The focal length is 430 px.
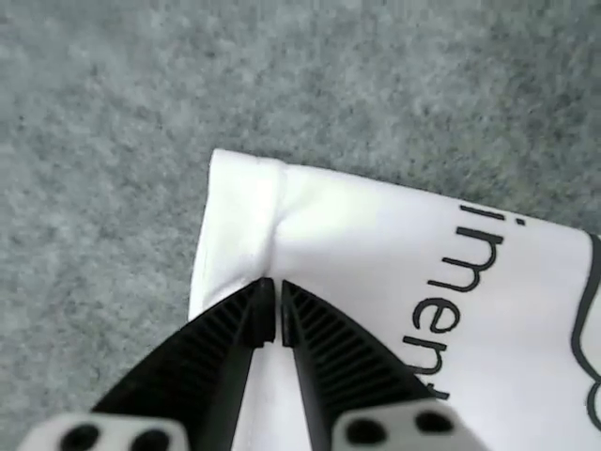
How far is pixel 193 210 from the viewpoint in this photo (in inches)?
4.55

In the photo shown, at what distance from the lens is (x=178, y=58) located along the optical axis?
106mm

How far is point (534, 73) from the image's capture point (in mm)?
108

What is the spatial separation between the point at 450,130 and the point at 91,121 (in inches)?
3.62

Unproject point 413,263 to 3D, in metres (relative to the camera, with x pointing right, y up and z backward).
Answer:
(0.032, -0.011, -0.112)

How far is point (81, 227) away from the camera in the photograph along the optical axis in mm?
117

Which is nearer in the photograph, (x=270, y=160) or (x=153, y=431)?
(x=153, y=431)

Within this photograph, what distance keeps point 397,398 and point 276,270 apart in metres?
0.045

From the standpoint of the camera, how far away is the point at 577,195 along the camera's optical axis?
0.118 metres

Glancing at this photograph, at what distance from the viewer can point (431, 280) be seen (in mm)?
113

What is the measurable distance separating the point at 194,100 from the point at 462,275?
0.083 metres

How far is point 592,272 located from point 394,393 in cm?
6.8

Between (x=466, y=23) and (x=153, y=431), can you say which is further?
(x=466, y=23)

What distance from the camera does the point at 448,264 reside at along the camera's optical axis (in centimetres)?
11.2

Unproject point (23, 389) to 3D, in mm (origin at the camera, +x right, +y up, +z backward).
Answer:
(-82, -52, -132)

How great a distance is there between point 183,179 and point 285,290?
0.040 m

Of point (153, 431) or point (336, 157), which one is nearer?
point (153, 431)

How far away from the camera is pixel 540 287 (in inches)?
4.47

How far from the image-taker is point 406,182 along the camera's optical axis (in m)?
0.113

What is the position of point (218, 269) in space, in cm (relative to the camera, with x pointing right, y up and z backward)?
(-1.9, -1.3, -11.4)

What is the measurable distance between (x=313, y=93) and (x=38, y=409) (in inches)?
4.99
